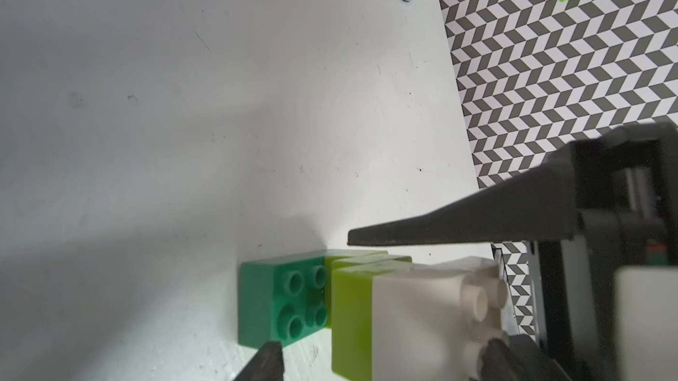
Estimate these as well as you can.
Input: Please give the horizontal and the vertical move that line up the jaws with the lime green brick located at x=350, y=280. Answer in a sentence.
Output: Getting the TCP in line with the lime green brick located at x=350, y=280 takes 0.6 centimetres to the left and 0.8 centimetres up.
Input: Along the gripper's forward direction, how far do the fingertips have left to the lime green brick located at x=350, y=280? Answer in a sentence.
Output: The fingertips would come level with the lime green brick located at x=350, y=280 after a forward move of 1.7 centimetres.
